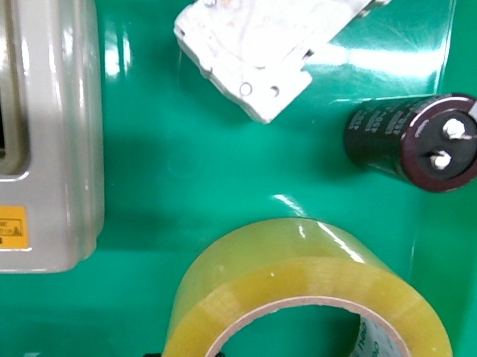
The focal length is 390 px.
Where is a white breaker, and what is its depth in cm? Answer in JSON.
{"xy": [250, 37], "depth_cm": 12.1}
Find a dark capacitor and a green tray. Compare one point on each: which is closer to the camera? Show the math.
Dark capacitor: pixel (435, 142), depth ~ 11.8 cm
Green tray: pixel (195, 172), depth ~ 16.7 cm
Comparison: 11.8 < 16.7
Closer to the camera: dark capacitor
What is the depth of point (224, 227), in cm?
17.5
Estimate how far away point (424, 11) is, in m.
0.151
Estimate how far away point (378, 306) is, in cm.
13.2
